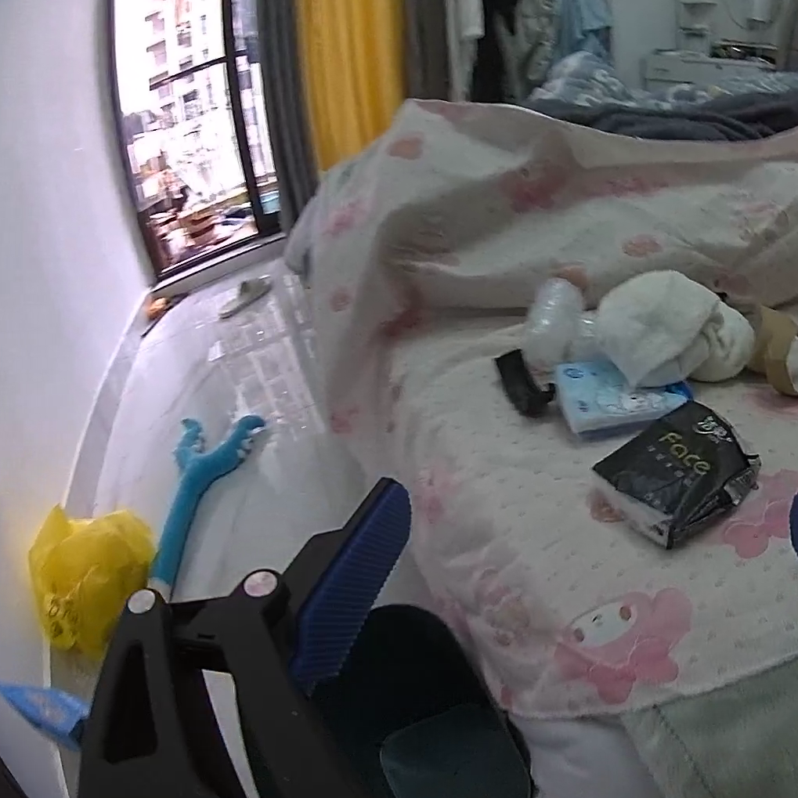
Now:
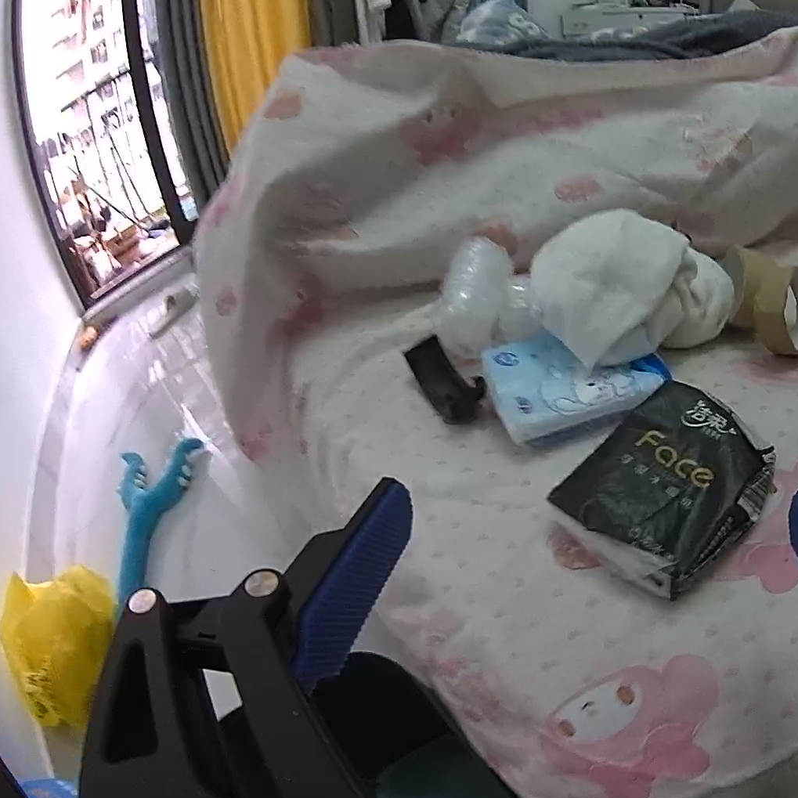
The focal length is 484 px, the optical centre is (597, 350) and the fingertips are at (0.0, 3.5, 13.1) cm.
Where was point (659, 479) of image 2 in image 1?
[671, 465]
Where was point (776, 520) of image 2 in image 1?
[754, 508]
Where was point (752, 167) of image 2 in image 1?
[786, 239]
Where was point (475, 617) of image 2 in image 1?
[525, 550]
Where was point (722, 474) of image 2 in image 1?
[716, 467]
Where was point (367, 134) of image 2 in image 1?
[473, 180]
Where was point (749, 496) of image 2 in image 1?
[733, 485]
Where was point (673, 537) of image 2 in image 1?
[675, 503]
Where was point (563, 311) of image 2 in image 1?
[618, 342]
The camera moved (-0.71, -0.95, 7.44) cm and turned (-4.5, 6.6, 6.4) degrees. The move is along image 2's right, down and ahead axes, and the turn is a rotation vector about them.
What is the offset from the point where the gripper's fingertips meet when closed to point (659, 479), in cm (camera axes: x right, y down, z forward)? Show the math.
In image 1: (671, 465)
Lens distortion: small
With the camera's turn undone = (671, 465) rotated by (4.5, -6.6, -6.4) degrees = (624, 419)
Disparity in y = 419 − 479 = -60 px
Pixels from centre = 419 − 350 = 69 px
Depth = (focal length × move down − pixels from centre × move ahead) ÷ disparity = (484 × (-0.95) − 69 × 7.44) ÷ (-60) = (-459.8 − 513.36) ÷ (-60) = -973.16 ÷ (-60) = 16.2 cm
Right of the camera ≈ 2.1 cm
Down from the camera ≈ 4.5 cm
From the fingertips = (right, down, depth) − fingertips = (2.1, 4.5, 16.2) − (0.0, 3.5, 13.1) = (2.1, 1.0, 3.1) cm
Would closing now pinch that exact spot? no
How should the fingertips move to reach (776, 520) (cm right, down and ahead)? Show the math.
In image 1: (754, 508)
Lens distortion: large, but it mostly cancels out here
With the camera's turn undone = (754, 508) rotated by (4.5, -6.6, -6.4) degrees = (705, 448)
Disparity in y = 448 − 520 = -72 px
Pixels from centre = 448 − 350 = 98 px
Depth = (focal length × move down − pixels from centre × move ahead) ÷ disparity = (484 × (-0.95) − 98 × 7.44) ÷ (-72) = (-459.8 − 729.12) ÷ (-72) = -1188.92 ÷ (-72) = 16.5 cm
Right of the camera ≈ 6.7 cm
Down from the camera ≈ 6.4 cm
From the fingertips = (right, down, depth) − fingertips = (6.7, 6.4, 16.5) − (0.0, 3.5, 13.1) = (6.7, 2.9, 3.4) cm
Would closing now pinch that exact spot? no
